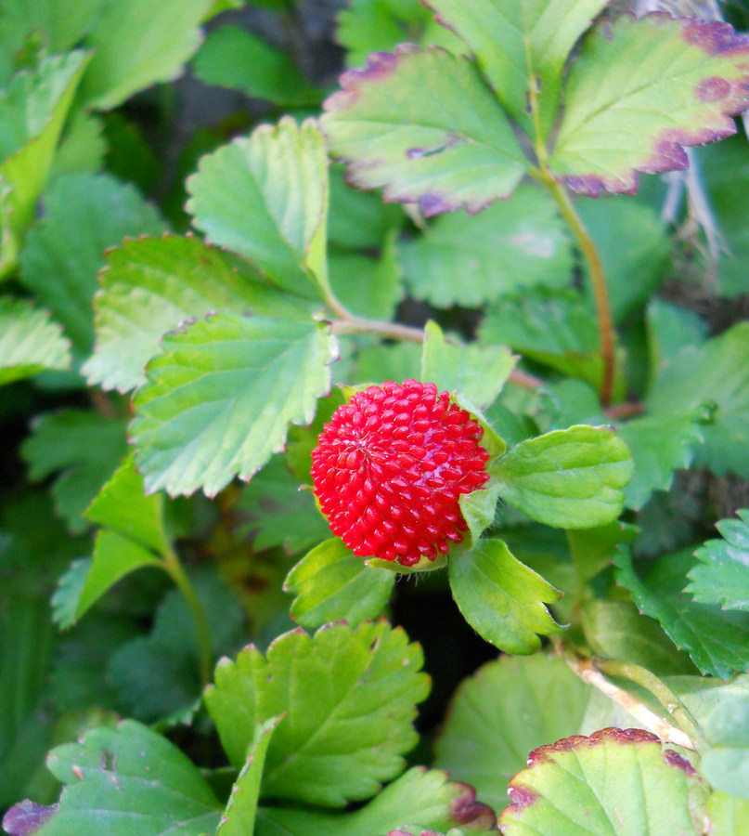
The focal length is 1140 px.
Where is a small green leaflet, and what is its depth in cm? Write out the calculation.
Location: (323, 709)
Endpoints: (217, 727), (427, 692)
Size in pixels = sqrt((427 - 217)^2 + (727 - 692)^2) = 213 px
True size: about 1.7 cm
Distance from the camera = focal length * true size / size in pixels = 1140 * 1.7 / 213 = 9.1 cm
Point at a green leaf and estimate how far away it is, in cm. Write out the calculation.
Location: (168, 301)
Endpoints: (97, 331), (251, 267)
Size in pixels = sqrt((251 - 97)^2 + (331 - 267)^2) = 167 px
True size: about 1.5 cm
Distance from the camera = focal length * true size / size in pixels = 1140 * 1.5 / 167 = 10.2 cm
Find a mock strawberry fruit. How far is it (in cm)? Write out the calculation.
Location: (397, 471)
Endpoints: (375, 556), (421, 384)
Size in pixels = sqrt((421 - 375)^2 + (556 - 384)^2) = 178 px
True size: about 1.3 cm
Distance from the camera = focal length * true size / size in pixels = 1140 * 1.3 / 178 = 8.3 cm
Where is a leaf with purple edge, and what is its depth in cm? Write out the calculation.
Location: (424, 131)
Endpoints: (341, 90), (521, 177)
Size in pixels = sqrt((521 - 341)^2 + (177 - 90)^2) = 200 px
True size: about 1.7 cm
Distance from the camera = focal length * true size / size in pixels = 1140 * 1.7 / 200 = 9.7 cm
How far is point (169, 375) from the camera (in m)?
0.092
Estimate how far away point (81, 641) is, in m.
0.120
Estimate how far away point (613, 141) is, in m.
0.091
